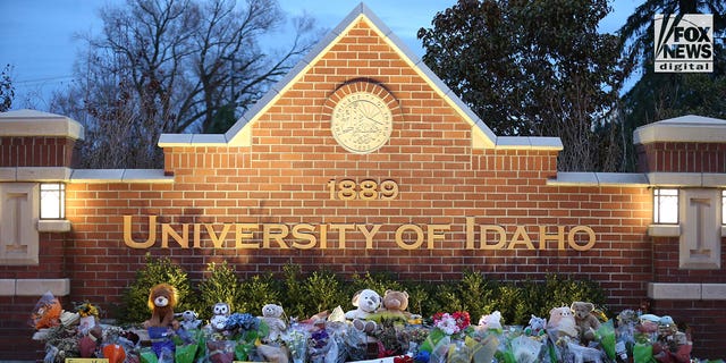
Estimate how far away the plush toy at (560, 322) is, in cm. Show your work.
Edge pixels: (562, 306), (562, 336)
Actual size ≈ 27.5 cm
Size in pixels = 336 - 306 = 30 px
Focal length ≈ 980 px
Depth = focal length * actual size / size in pixels = 980 * 27.5 / 30 = 898.3 cm
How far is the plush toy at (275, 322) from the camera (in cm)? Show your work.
Edge pixels: (270, 303), (276, 341)
Actual size ≈ 34.7 cm
Size in pixels = sqrt((276 - 270)^2 + (341 - 303)^2) = 38 px
Depth = focal length * actual size / size in pixels = 980 * 34.7 / 38 = 894.9 cm
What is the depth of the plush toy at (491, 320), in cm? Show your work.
Edge pixels: (478, 320), (501, 320)
Actual size ≈ 21.6 cm
Size in pixels = 501 - 478 = 23 px
Depth = focal length * actual size / size in pixels = 980 * 21.6 / 23 = 920.3 cm
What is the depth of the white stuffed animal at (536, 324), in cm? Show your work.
Edge pixels: (536, 315), (529, 335)
Actual size ≈ 20.2 cm
Size in pixels = sqrt((536 - 529)^2 + (335 - 315)^2) = 21 px
Depth = focal length * actual size / size in pixels = 980 * 20.2 / 21 = 942.7 cm
